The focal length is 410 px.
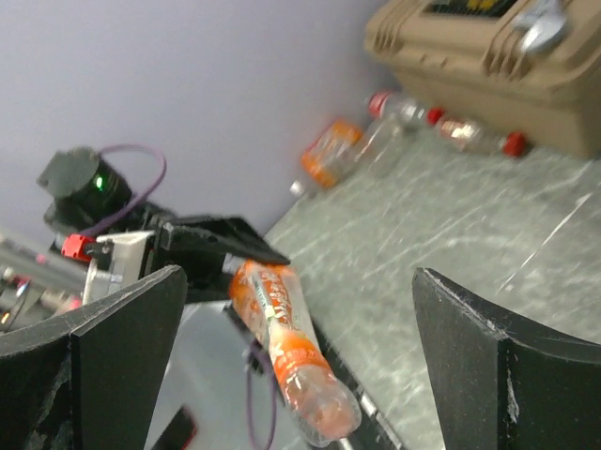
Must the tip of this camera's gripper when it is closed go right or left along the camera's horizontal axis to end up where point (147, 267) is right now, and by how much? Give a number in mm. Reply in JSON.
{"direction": "left", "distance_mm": 135}

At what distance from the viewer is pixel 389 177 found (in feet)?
2.691

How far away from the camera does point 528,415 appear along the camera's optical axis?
6.7cm

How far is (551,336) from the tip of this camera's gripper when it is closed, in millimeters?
86

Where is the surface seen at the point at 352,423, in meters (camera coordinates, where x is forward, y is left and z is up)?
(0.273, -0.035, -0.134)

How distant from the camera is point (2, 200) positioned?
0.762m

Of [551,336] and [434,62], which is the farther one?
[434,62]

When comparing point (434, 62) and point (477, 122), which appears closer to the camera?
point (434, 62)

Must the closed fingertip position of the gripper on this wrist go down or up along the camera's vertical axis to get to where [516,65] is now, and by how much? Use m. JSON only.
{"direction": "up", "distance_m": 0.216}

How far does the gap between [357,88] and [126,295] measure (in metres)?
0.893

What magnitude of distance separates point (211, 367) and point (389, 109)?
0.654m

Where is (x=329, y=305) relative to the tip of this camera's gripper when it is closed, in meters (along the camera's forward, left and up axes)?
(0.593, -0.053, -0.128)

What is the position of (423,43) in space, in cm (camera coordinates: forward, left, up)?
(64.2, -19.8, 29.1)

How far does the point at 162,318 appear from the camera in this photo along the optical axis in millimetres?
130

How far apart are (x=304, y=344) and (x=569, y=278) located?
416 mm

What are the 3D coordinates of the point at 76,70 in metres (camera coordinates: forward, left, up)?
(0.708, 0.385, 0.266)

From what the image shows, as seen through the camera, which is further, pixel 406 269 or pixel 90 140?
pixel 90 140

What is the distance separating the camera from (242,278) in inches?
15.00

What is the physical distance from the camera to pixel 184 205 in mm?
897

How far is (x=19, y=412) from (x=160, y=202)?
33.26 inches

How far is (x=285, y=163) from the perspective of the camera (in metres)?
0.942

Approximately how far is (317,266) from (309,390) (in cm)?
55.1

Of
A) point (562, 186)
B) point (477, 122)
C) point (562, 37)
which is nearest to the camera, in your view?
point (562, 37)

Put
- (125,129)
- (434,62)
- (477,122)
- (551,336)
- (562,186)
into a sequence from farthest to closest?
(125,129)
(477,122)
(434,62)
(562,186)
(551,336)

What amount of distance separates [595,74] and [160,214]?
0.517 metres

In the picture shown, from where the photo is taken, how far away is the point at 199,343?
2.989 feet

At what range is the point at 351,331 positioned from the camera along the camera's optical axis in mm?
683
